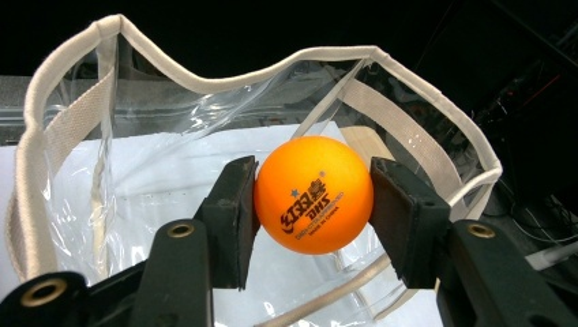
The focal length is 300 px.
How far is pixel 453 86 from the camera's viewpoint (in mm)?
1322

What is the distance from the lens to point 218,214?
72 mm

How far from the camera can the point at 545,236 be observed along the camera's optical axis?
1405mm

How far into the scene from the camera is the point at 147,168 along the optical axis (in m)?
0.343

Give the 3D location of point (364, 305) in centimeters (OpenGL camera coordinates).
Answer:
(8.2, -15.2, -31.5)

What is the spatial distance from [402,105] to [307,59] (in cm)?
11.6

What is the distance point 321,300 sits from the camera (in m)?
0.097

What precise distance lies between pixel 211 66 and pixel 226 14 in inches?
7.50

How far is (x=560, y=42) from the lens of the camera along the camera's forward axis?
1407 millimetres

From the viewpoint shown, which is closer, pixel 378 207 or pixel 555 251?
pixel 378 207

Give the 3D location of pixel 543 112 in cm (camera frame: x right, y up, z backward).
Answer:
(123.6, 25.0, -142.0)

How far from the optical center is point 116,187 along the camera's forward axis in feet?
1.046

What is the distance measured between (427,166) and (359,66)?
0.370ft

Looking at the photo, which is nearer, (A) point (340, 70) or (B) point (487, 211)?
(A) point (340, 70)

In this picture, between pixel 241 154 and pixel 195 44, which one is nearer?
pixel 241 154

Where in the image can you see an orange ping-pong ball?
(314, 195)

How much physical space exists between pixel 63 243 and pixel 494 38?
1449 mm

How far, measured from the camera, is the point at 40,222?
0.086 meters
